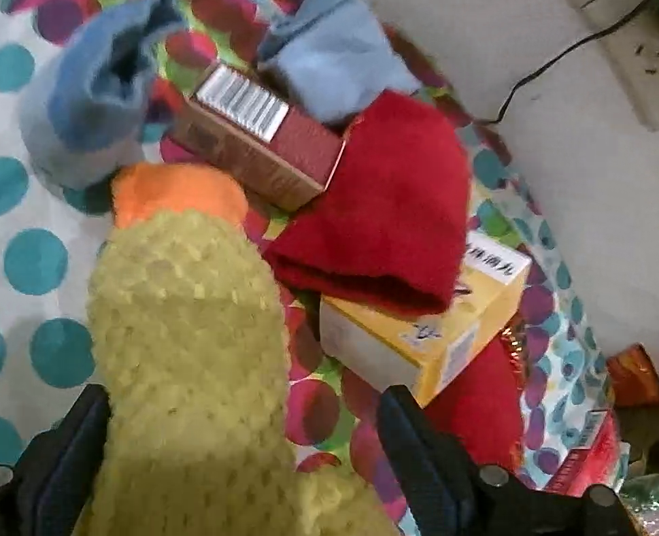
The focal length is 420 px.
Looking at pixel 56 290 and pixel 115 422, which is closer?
pixel 115 422

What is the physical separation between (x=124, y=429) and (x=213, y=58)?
169mm

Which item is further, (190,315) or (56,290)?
(56,290)

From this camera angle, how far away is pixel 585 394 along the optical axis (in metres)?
0.293

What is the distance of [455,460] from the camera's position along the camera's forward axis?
0.268 feet

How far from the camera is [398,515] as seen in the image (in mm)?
180

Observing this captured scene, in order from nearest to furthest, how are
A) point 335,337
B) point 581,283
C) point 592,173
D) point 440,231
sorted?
1. point 440,231
2. point 335,337
3. point 592,173
4. point 581,283

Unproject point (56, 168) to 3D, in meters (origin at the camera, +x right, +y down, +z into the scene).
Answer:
(-0.087, -0.034, 0.112)

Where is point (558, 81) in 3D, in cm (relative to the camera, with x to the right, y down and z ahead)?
(15.2, -11.6, 22.0)

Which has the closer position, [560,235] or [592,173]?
[592,173]

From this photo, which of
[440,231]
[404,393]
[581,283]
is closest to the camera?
[404,393]

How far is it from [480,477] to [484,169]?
0.199 m

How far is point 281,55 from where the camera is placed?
16.7 cm

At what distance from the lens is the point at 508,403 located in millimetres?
173

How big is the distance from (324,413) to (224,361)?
0.087 m

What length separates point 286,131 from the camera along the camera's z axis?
6.09 inches

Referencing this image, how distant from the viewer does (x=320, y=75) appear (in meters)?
0.171

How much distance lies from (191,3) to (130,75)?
0.119 m

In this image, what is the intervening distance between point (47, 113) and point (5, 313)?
0.239 ft

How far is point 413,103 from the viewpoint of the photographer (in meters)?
0.164

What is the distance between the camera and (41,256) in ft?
0.406

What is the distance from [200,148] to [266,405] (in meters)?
0.107

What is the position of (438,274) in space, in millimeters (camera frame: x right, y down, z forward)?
(35, 2, 132)
